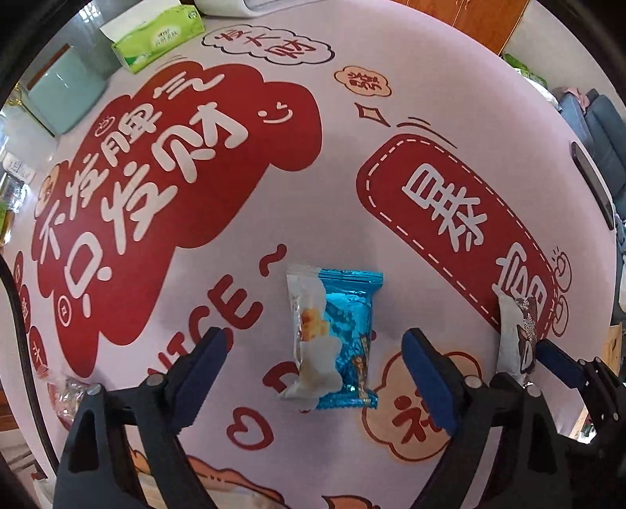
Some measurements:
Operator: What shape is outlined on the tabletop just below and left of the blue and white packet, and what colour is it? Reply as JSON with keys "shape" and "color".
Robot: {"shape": "heart", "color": "red"}
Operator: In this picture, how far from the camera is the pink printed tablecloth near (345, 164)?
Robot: About 6.0 inches.
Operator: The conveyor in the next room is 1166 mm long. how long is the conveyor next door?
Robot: 1166 mm
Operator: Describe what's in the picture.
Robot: A wrist or gripper camera looks down at a pale pink table covering with red and white Chinese lettering and cartoon prints, with a blue and white packet lying in the middle and dark gripper fingers at the bottom.
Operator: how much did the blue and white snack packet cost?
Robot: Can't tell from the photo.
